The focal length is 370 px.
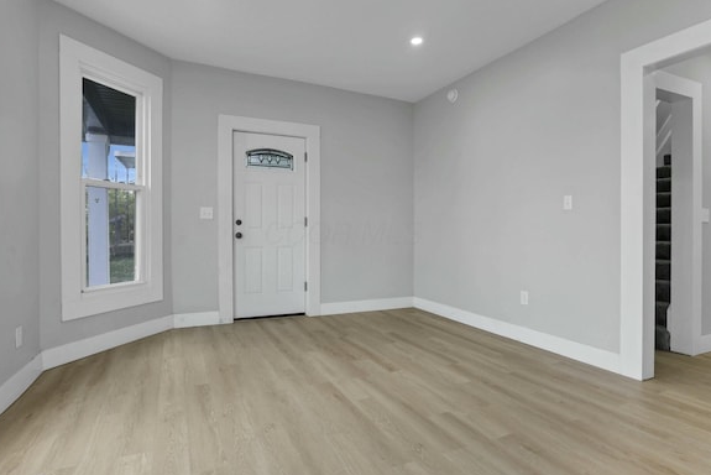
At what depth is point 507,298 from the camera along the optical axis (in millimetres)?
3464

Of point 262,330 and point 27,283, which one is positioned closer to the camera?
point 27,283

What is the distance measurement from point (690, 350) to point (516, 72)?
269 cm

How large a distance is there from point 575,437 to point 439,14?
2835mm

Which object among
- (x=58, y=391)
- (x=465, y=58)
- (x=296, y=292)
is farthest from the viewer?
(x=296, y=292)

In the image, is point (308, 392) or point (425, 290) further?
point (425, 290)

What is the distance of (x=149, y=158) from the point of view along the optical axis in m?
3.27

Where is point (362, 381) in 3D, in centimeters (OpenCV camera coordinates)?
(4, 95, 242)

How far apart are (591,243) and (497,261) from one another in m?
0.91

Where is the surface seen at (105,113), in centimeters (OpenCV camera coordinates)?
(-215, -107, 305)

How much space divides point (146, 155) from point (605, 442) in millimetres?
3833

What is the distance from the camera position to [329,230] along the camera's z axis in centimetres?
428

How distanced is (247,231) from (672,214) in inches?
151

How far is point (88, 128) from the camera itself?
283 cm

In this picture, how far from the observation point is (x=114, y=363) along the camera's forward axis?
2.66 m

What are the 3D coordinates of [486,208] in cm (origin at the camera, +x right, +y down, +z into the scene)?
(130, -29, 370)

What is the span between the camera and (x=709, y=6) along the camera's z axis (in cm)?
215

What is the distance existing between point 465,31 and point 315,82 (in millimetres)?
1719

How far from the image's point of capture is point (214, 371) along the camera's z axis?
254cm

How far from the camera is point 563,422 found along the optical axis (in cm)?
195

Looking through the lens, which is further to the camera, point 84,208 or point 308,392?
point 84,208

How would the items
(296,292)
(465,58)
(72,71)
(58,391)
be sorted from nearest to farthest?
(58,391) < (72,71) < (465,58) < (296,292)

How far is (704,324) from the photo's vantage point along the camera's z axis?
10.1ft
